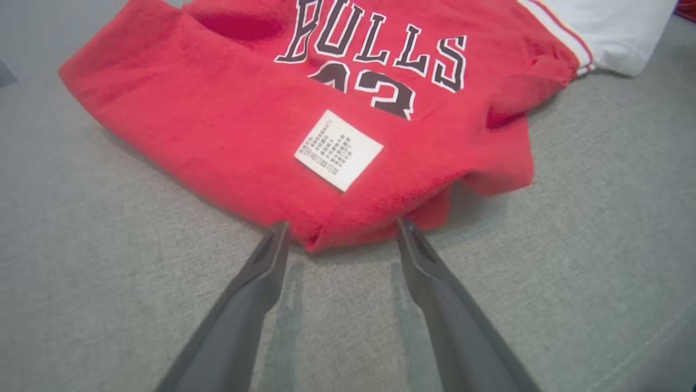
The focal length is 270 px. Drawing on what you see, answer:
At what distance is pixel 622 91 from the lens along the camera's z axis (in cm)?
19.3

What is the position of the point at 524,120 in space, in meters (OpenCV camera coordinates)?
(0.107, -0.042, 0.161)

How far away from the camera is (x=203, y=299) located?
0.118 m

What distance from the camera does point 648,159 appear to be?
0.162 metres

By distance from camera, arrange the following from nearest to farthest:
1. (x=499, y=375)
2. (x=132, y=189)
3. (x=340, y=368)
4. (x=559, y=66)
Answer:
(x=499, y=375)
(x=340, y=368)
(x=132, y=189)
(x=559, y=66)

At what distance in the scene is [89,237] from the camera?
0.442ft

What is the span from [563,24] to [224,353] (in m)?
0.300

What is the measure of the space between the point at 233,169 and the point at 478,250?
0.127 metres

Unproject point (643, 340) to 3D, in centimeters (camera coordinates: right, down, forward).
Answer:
(14.1, 7.2, 11.9)

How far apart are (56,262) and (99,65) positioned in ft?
0.368

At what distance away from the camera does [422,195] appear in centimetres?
10.2

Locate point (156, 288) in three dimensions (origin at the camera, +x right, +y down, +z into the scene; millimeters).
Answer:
(-86, 45, 120)

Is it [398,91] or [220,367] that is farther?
[398,91]

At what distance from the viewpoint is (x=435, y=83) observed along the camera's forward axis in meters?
0.183

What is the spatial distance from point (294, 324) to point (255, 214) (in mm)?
52

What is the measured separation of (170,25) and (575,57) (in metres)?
0.277

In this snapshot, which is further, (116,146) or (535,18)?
(535,18)

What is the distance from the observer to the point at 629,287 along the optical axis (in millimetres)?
128

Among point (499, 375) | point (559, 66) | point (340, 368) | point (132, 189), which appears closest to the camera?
point (499, 375)

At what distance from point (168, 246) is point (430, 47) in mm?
213

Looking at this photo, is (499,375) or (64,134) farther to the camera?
(64,134)

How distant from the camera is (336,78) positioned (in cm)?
18.0

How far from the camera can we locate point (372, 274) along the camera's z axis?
125 millimetres
